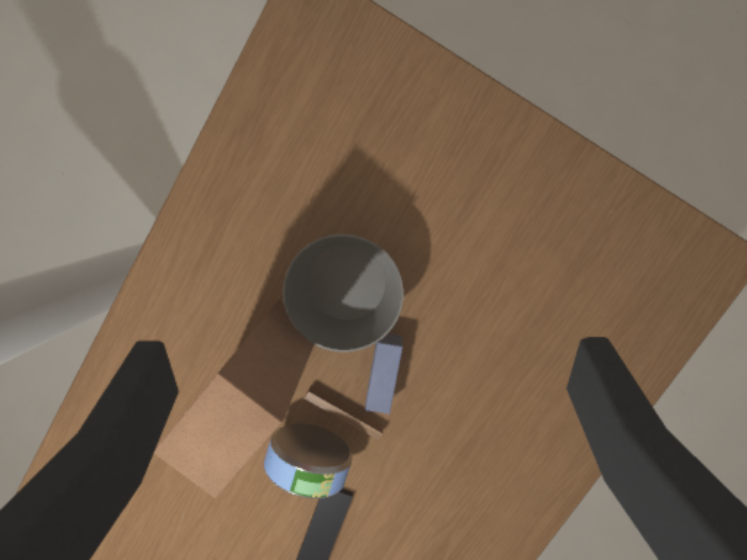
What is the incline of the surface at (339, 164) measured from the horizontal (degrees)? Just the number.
0
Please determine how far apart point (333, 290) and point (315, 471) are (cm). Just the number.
17.5
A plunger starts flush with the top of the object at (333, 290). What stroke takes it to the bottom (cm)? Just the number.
5.2
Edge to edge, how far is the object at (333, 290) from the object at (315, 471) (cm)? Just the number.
10.6
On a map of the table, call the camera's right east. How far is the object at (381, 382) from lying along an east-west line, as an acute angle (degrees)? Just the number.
80
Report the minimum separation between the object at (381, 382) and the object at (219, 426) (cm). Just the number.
6.0
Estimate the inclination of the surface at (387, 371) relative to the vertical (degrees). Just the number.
90
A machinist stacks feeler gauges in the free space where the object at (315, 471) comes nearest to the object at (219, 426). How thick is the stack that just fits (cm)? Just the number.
3.6
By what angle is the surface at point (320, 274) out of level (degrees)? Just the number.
0
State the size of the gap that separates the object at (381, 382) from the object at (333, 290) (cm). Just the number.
1.1
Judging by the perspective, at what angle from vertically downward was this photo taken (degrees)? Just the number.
11
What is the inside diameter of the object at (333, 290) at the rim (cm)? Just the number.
10.8
